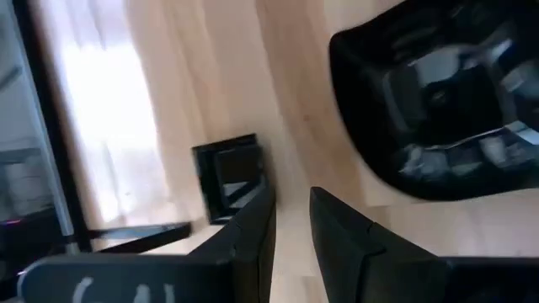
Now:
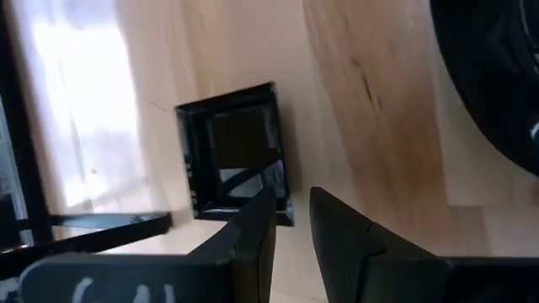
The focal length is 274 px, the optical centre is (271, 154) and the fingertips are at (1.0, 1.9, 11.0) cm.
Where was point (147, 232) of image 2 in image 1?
[175, 238]
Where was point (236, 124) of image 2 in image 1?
[234, 160]
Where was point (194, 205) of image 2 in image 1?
[208, 215]
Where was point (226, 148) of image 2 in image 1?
[228, 172]
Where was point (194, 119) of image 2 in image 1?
[205, 155]
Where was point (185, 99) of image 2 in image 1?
[198, 142]
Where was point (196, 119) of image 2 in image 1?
[207, 155]
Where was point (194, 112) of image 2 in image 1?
[204, 150]
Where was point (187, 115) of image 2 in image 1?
[199, 152]
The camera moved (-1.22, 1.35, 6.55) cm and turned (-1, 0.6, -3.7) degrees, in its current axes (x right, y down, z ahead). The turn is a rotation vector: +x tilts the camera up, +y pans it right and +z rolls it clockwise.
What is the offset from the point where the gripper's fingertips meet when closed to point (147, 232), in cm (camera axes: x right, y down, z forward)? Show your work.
Same point in image 1: (175, 238)
Lens distortion: small
With the camera's turn undone = (175, 238) rotated by (1, -0.6, 3.7) degrees = (167, 227)
Disparity in x = 167 - 147 = 20 px
Pixels from centre = 167 - 271 = -104 px
Depth = (focal length * move right - pixels from centre * move ahead) / disparity = (274 * (-1.22) - (-104) * 6.55) / 20 = (-334.28 - (-681.2)) / 20 = 346.92 / 20 = 17.3 cm
Right of the camera = (x - centre x) * depth / focal length = (147 - 271) * 17.3 / 274 = -7.8 cm
Down from the camera = (y - centre y) * depth / focal length = (232 - 154) * 17.3 / 274 = 4.9 cm
Offset = (right, down, depth) - fingertips = (-7.8, 4.9, 17.3) - (1.0, 1.9, 11.0) = (-8.8, 3.0, 6.3) cm
Between the fingers? no
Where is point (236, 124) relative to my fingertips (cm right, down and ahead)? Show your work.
Same point in image 1: (234, 160)
Lens distortion: small
With the camera's turn undone = (234, 160) rotated by (1, -0.6, 3.7) degrees = (231, 153)
Disparity in y = 153 - 124 = 29 px
Pixels from centre = 153 - 154 = -1 px
Depth = (focal length * move down - pixels from centre * move ahead) / disparity = (274 * 1.35 - (-1) * 6.55) / 29 = (369.9 - (-6.55)) / 29 = 376.45 / 29 = 13.0 cm
Right of the camera = (x - centre x) * depth / focal length = (236 - 271) * 13.0 / 274 = -1.7 cm
Down from the camera = (y - centre y) * depth / focal length = (124 - 154) * 13.0 / 274 = -1.4 cm
Offset = (right, down, depth) - fingertips = (-1.7, -1.4, 13.0) - (1.0, 1.9, 11.0) = (-2.7, -3.3, 2.0) cm
Between the fingers? no
